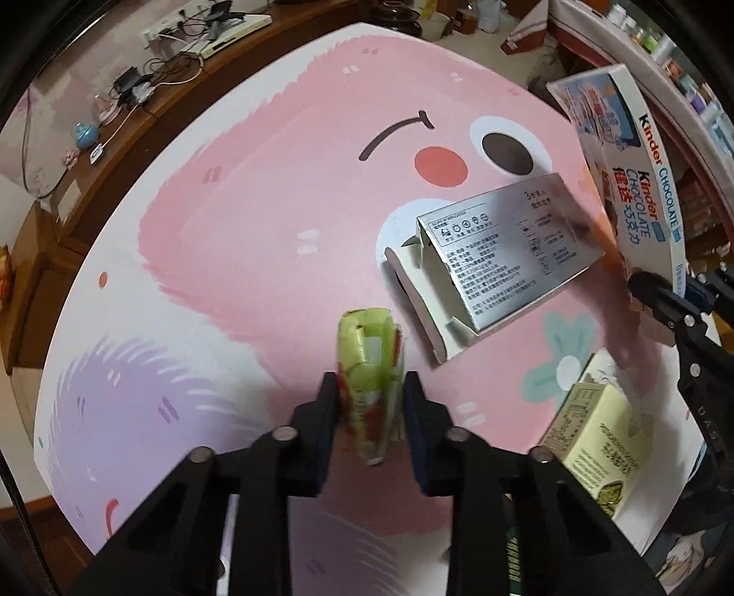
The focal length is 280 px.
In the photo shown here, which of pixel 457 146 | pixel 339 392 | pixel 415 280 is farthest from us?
pixel 457 146

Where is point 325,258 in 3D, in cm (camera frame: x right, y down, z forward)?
(-2.1, -2.7, 14.5)

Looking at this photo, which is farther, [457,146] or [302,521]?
[457,146]

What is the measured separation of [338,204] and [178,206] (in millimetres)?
112

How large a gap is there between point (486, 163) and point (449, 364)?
13.1 cm

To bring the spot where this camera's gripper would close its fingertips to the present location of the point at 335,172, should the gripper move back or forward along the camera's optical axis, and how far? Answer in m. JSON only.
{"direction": "forward", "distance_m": 0.024}

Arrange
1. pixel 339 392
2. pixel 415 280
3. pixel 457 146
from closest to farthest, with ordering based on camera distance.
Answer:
pixel 339 392 → pixel 415 280 → pixel 457 146

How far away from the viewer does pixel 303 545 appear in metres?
0.117

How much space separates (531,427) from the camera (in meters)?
0.129

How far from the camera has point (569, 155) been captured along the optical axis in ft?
0.533

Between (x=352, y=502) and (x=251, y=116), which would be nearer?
(x=352, y=502)

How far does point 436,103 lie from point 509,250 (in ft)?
0.446

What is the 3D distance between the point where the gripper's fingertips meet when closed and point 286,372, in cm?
3.9

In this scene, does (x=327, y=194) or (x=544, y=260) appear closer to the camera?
(x=544, y=260)

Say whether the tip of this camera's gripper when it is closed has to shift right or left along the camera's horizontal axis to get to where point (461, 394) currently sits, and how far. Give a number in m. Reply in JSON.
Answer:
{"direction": "right", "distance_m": 0.049}

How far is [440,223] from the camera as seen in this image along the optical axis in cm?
12.6

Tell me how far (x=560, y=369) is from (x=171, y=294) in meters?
0.235

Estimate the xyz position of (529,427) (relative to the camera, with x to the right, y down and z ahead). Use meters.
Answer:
(0.091, 0.066, 0.129)

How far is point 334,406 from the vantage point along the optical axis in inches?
3.88

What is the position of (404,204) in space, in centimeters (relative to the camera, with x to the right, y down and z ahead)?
(2.2, -5.9, 15.1)

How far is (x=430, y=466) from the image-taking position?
0.225ft

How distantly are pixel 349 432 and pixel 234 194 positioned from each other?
15.0 cm

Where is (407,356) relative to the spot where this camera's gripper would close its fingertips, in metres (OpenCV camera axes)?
(0.021, -0.012, 0.005)

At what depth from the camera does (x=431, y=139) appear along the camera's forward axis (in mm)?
160

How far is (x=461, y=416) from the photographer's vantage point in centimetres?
13.1

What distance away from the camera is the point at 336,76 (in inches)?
6.84

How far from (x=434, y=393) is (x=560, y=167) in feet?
0.631
